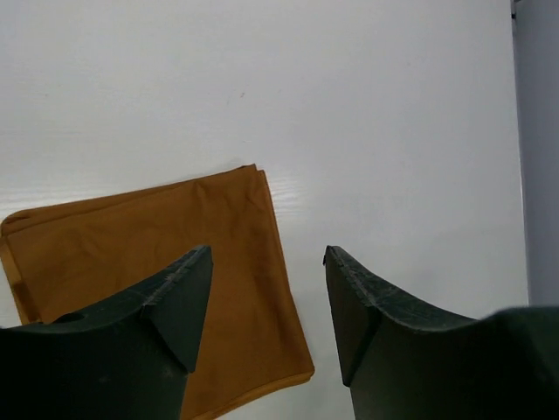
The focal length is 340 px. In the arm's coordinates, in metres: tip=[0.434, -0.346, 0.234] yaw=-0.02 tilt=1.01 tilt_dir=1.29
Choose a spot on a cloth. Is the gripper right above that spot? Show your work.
Cloth: pixel (71, 254)
Where the gripper would land: (195, 243)
Gap right in the picture: about -0.111 m
Gap up in the picture: about -0.008 m
Picture right, in the arm's axes = (cos(yaw), sin(yaw)) = (cos(-0.02), sin(-0.02)) = (1.000, -0.020)
Picture up, in the arm's axes = (-sin(yaw), cos(yaw)) = (0.020, 1.000)
Move = gap right * picture right + gap up * picture up = -0.111 * (1.000, -0.020) + (-0.008) * (0.020, 1.000) = (-0.111, -0.006) m
New position = tip + move = (0.434, -0.346) + (-0.111, -0.006) = (0.323, -0.352) m
Length of the move = sqrt((-0.111)^2 + (-0.006)^2) = 0.111 m
Lined up (within 0.02 m)? 0.111 >= 0.02, so no
